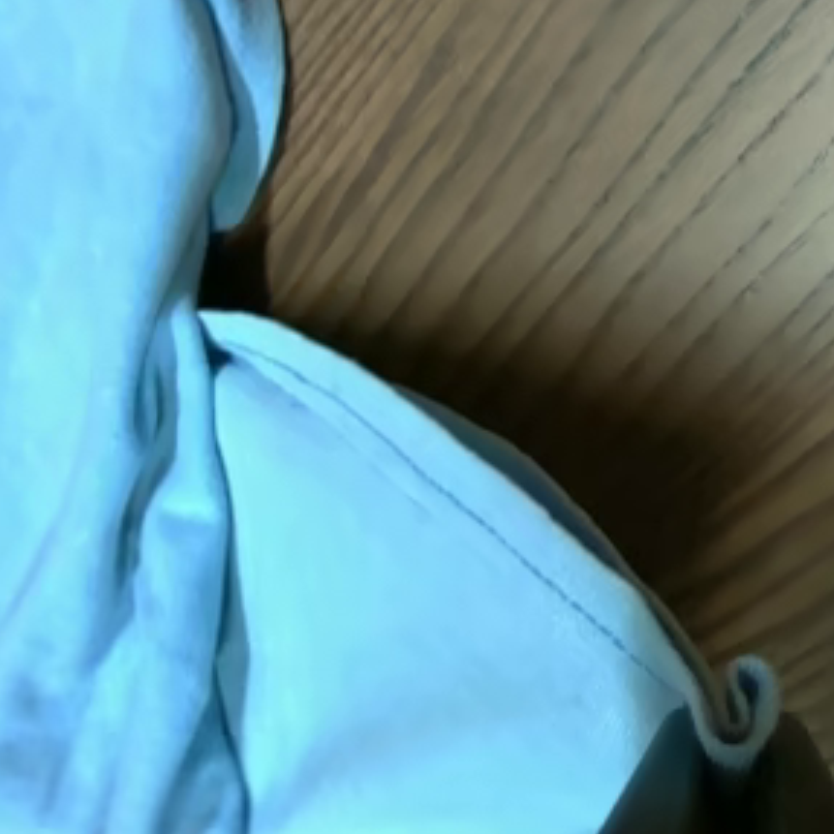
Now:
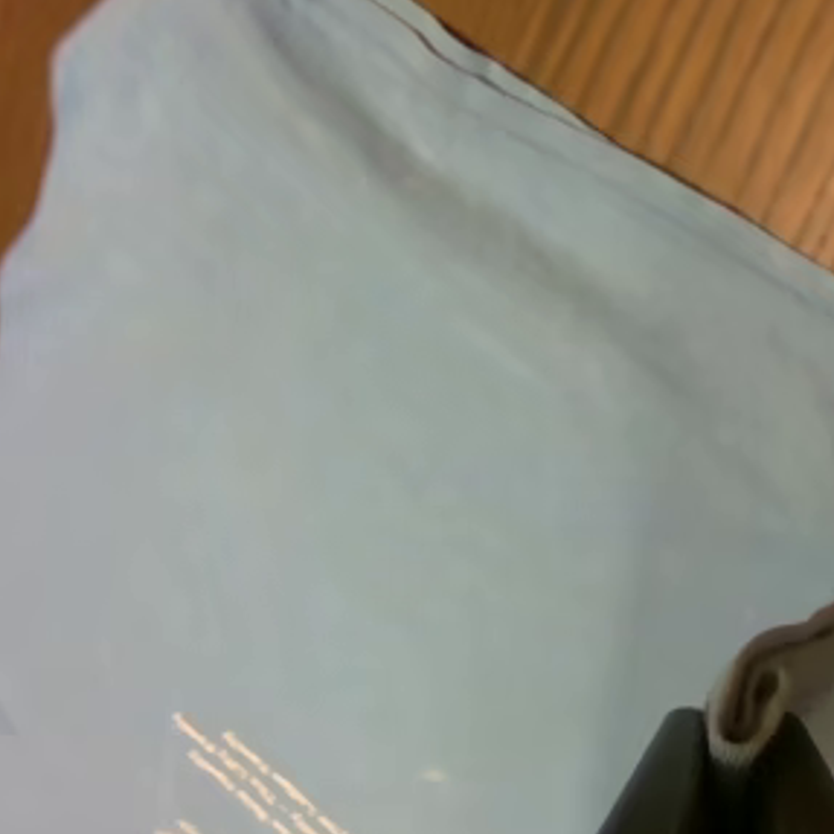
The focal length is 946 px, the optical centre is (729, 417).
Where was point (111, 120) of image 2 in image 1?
out of view
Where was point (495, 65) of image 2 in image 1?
out of view
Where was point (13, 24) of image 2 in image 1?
out of view
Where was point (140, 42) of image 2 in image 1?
out of view
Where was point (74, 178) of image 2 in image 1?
out of view
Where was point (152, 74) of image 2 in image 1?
out of view
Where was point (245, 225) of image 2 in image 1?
out of view
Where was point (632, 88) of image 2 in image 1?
out of view
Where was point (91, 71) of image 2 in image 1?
out of view
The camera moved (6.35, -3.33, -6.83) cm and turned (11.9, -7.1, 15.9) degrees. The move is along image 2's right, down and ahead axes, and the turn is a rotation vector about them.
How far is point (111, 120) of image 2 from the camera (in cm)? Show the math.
Match in image 1: out of view, so can't triangulate
Estimated depth ≈ 31.5 cm
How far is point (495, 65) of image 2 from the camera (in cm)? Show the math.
Match in image 1: out of view, so can't triangulate
Estimated depth ≈ 26.2 cm
